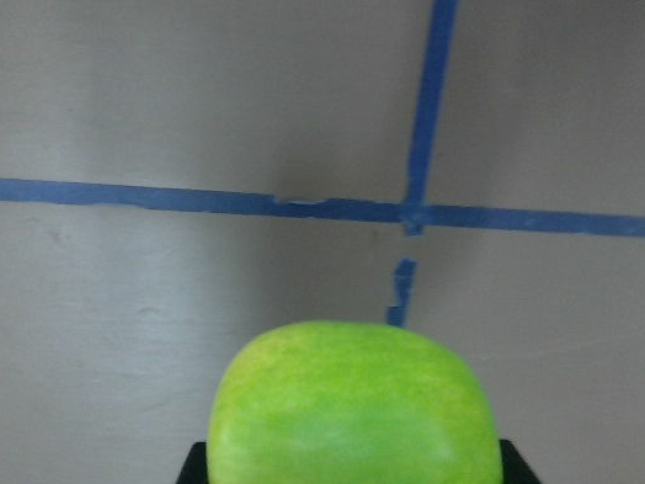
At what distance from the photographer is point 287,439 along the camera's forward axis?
0.133 metres

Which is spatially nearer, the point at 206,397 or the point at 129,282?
the point at 129,282

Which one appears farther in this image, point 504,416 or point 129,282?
point 504,416

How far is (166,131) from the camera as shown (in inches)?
9.49

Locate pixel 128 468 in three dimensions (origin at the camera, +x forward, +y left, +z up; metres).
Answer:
(0.296, 0.103, -0.120)

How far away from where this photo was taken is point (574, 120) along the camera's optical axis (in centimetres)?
25.3

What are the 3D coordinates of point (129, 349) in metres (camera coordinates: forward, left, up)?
(0.273, 0.093, -0.052)

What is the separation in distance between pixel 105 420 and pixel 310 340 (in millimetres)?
164

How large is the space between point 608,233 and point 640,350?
0.070m

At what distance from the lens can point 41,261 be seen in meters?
0.255

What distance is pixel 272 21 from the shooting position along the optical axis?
0.231 metres

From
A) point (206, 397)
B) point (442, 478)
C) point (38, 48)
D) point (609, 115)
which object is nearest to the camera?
point (442, 478)

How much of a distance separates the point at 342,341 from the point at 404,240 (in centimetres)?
10.3

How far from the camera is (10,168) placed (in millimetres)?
241

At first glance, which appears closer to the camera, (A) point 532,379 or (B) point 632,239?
(B) point 632,239

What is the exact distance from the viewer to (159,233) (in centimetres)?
25.5

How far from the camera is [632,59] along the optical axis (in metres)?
0.246

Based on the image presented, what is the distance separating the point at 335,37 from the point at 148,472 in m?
0.236

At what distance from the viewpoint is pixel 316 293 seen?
0.889 feet

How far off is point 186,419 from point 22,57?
7.21 inches

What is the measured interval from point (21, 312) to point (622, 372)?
30.1 centimetres

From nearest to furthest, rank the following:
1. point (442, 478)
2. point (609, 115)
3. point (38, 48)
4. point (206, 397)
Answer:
point (442, 478) < point (38, 48) < point (609, 115) < point (206, 397)

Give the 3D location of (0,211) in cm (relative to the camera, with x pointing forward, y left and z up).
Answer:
(24.7, 14.1, 1.4)
